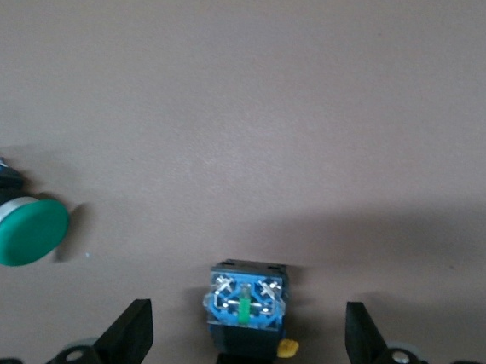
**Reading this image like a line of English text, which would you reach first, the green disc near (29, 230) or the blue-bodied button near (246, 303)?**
the green disc

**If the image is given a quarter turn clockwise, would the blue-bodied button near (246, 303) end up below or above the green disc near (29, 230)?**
below

